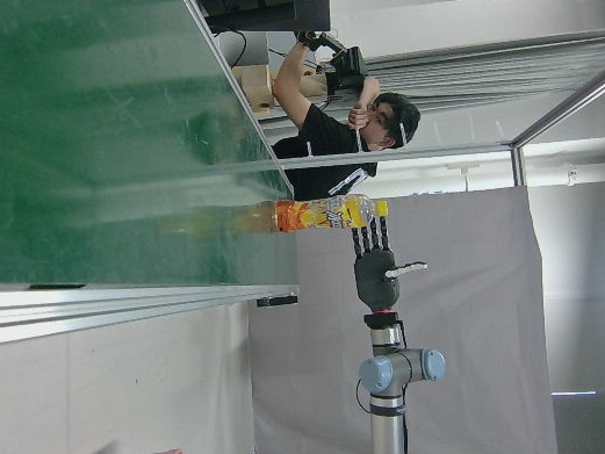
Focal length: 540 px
Along the viewing direction, how far away is the surface at (x=376, y=254)?
Answer: around 134.9 cm
What's the range from the camera to the surface at (x=4, y=411)?
Answer: around 50.3 cm
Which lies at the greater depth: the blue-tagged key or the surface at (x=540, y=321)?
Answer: not visible
Point to a bottle, then give the depth in centimeters.
Answer: (x=316, y=215), 116.2 cm
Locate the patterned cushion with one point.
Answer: not in the image
